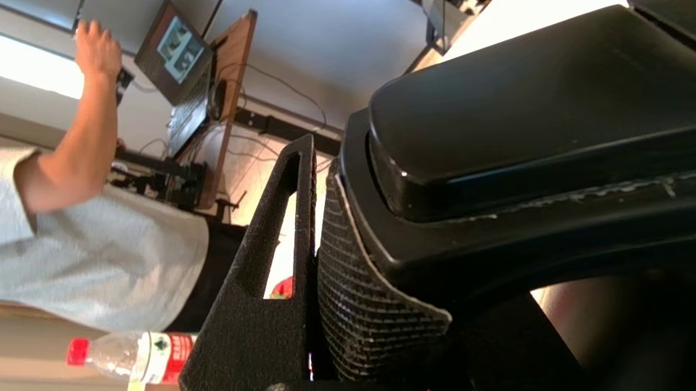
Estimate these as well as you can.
- camera depth of pixel (183, 240): 1.0 metres.
- camera depth of pixel (11, 389): 1.8 metres.
- camera depth of pixel (62, 234): 0.8 metres.
- camera depth of pixel (5, 339): 2.1 metres.
- camera depth of pixel (310, 116): 2.0 metres.
- camera depth of pixel (257, 103): 1.9 metres.
- direct distance pixel (62, 234)–pixel (257, 103): 1.2 metres.
- measured depth of pixel (272, 93): 1.9 metres.
